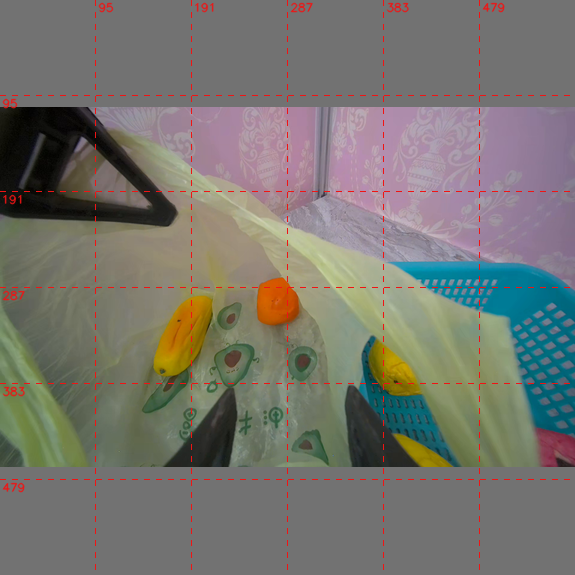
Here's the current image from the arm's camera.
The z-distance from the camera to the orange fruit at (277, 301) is 30.8 centimetres.
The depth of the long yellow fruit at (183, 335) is 29.6 centimetres.
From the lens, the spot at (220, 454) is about 7.6 centimetres away.
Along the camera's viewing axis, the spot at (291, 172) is 64.8 centimetres out.
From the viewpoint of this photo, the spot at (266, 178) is 60.6 centimetres away.
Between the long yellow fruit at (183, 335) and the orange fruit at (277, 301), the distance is 14.6 centimetres.
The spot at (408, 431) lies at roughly 23.2 centimetres from the camera.
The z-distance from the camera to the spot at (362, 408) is 7.7 centimetres.
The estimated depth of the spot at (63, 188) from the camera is 11.6 centimetres.
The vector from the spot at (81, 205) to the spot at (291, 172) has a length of 61.3 centimetres.
